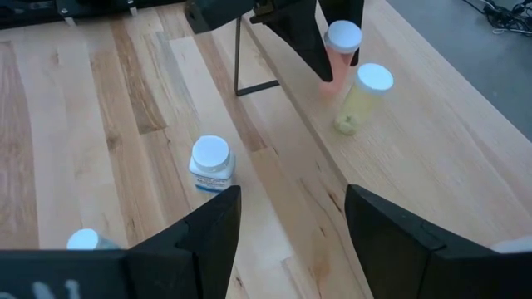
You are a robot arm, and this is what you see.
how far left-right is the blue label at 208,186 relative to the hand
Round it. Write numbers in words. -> left: four inches
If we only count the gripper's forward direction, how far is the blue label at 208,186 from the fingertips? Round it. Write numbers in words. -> eight inches
